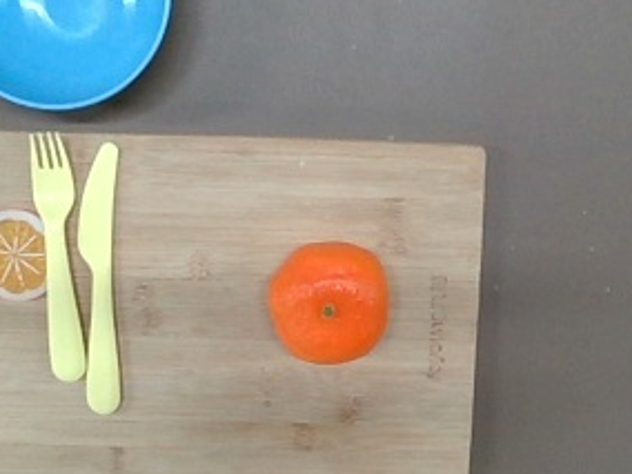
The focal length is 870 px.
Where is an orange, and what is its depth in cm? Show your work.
Pixel: (328, 299)
Edges: (329, 241), (329, 363)
Size in the image = 363 − 241 = 122 px
Physical size ≈ 7.3 cm
Depth = focal length × physical size / size in the image = 870 × 7.3 / 122 = 52.1 cm
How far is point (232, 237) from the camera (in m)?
0.545
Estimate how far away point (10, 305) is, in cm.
54.5
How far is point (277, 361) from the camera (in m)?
0.556
